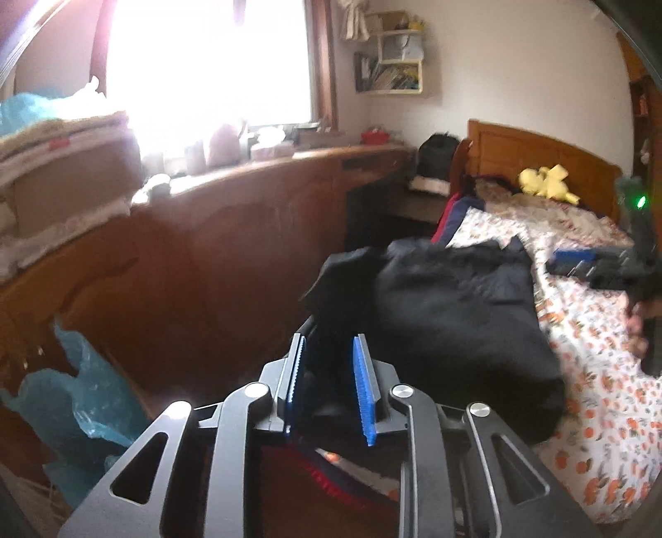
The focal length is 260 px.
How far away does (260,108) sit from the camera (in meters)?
1.163

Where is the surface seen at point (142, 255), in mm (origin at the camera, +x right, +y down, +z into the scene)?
(-396, -48, 430)

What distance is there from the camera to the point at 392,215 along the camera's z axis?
1.231 m

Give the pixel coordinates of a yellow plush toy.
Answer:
(546, 182)

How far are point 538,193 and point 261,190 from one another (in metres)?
1.760

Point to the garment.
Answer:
(455, 311)

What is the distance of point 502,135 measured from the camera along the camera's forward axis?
1398 millimetres

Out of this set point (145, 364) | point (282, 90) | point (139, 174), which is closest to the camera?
point (139, 174)

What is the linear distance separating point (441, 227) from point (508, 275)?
822mm

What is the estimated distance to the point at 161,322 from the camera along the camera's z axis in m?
0.495

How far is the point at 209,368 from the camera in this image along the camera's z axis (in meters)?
0.633

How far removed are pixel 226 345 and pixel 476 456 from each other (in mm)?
734

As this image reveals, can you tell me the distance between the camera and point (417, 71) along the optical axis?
1394 mm

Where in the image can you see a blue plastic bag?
(83, 397)

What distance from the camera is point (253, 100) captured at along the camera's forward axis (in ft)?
3.614

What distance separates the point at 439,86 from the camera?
1505 mm

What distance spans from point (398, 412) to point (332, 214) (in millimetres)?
999

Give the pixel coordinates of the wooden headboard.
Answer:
[538, 149]

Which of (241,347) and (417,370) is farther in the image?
(241,347)

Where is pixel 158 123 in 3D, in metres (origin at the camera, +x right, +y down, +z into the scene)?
(-0.640, -0.580, 0.658)

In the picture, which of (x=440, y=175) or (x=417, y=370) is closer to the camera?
(x=417, y=370)
